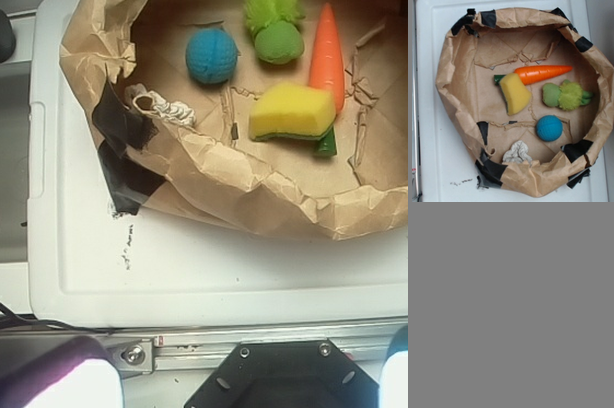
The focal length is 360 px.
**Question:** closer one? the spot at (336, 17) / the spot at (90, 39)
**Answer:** The spot at (90, 39).

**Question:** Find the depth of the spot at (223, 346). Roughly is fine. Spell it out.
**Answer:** Twelve inches.

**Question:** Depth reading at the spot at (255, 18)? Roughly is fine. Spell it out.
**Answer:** Eleven inches.

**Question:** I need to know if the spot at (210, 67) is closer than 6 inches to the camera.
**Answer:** No.

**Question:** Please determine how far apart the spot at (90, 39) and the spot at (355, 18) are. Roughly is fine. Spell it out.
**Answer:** Nine inches.

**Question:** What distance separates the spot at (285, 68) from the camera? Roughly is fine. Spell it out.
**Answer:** Twelve inches.

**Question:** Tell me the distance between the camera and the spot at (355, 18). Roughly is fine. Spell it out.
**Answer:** Eleven inches.

